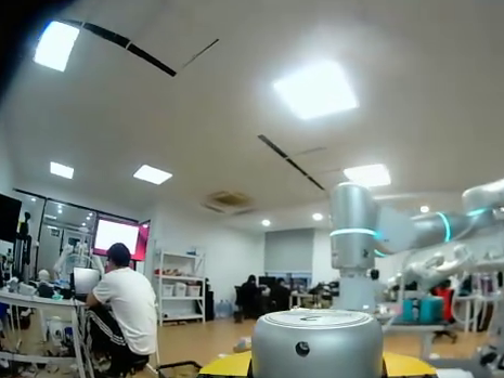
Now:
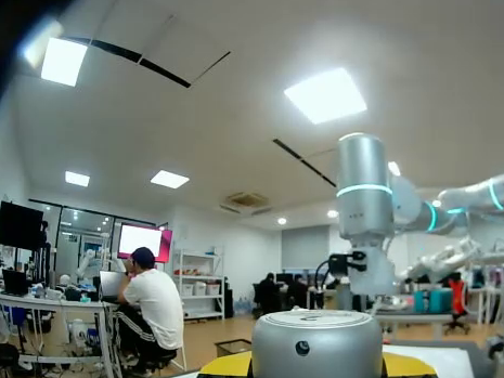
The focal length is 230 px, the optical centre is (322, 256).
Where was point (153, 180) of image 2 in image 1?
[136, 175]
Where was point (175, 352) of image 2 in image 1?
[147, 357]
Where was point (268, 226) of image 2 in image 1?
[251, 228]
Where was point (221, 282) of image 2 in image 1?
[202, 283]
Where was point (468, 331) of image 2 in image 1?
[455, 340]
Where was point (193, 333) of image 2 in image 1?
[173, 335]
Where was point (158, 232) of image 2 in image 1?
[135, 228]
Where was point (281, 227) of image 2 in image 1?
[264, 229]
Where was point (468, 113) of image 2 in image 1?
[464, 115]
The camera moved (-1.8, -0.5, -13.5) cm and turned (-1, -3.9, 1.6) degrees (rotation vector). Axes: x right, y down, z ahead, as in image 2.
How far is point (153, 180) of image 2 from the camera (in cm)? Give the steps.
Match in image 1: (136, 175)
Lens distortion: too large to triangulate
Estimated depth ≈ 300.7 cm
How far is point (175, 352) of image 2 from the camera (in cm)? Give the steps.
Match in image 1: (147, 357)
Lens distortion: too large to triangulate
Estimated depth ≈ 132.9 cm
